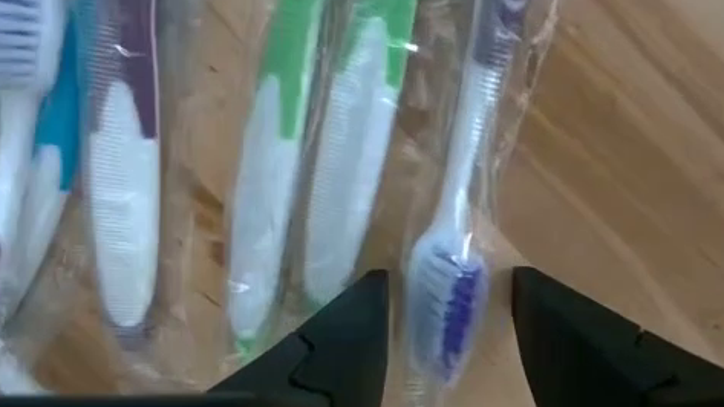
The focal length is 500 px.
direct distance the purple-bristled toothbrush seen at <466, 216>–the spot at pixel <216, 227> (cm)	5.7
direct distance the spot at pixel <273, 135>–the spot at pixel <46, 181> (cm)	5.5
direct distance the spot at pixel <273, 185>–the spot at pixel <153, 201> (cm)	2.9
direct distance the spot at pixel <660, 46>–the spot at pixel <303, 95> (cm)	6.7
